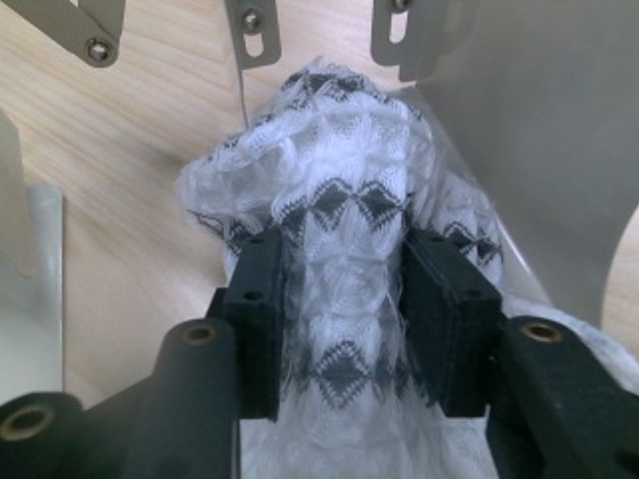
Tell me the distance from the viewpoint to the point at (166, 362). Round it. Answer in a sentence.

In this image, the depth of the point at (166, 362) is roughly 6 cm.

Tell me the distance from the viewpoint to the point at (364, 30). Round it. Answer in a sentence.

In this image, the depth of the point at (364, 30) is roughly 22 cm.

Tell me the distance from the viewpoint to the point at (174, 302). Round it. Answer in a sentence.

In this image, the depth of the point at (174, 302) is roughly 14 cm.

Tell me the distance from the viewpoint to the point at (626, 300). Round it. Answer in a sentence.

In this image, the depth of the point at (626, 300) is roughly 14 cm.

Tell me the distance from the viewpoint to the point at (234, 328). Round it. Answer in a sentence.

In this image, the depth of the point at (234, 328) is roughly 7 cm.

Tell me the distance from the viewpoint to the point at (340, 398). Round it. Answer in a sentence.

In this image, the depth of the point at (340, 398) is roughly 8 cm.

